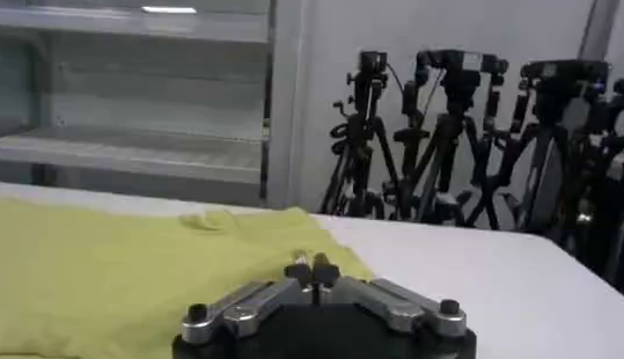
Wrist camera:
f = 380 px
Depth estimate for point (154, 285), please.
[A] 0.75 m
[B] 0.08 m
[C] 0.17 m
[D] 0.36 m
[D] 0.36 m
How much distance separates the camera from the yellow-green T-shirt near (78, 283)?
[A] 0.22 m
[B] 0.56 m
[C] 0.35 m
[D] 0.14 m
[C] 0.35 m
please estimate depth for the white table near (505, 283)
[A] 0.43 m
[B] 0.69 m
[A] 0.43 m
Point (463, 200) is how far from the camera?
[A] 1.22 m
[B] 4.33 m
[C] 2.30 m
[A] 1.22 m
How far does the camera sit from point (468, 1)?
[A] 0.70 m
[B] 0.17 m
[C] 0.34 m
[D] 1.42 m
[D] 1.42 m
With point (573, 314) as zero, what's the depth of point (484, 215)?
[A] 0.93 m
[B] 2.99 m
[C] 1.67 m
[A] 0.93 m
